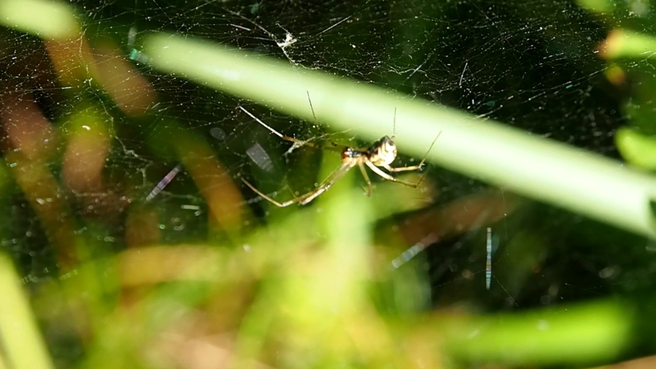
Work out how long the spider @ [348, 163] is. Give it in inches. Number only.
0.7
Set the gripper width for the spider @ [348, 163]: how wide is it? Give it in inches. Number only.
0.4
